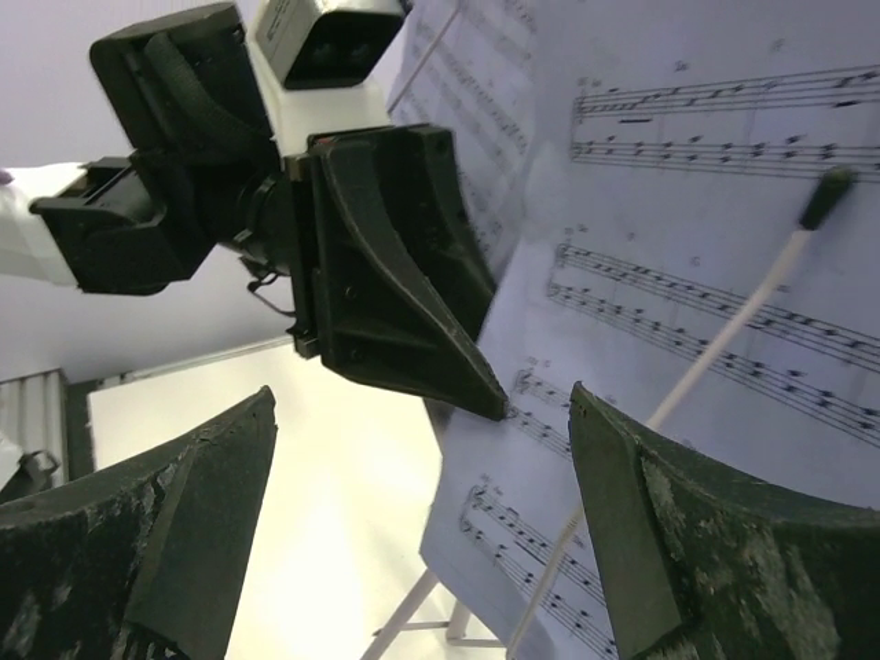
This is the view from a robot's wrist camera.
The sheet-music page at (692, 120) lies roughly 0.111m from the fingertips.
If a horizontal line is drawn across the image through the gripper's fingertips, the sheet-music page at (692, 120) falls above it.
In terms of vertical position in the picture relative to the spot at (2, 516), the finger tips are further up.
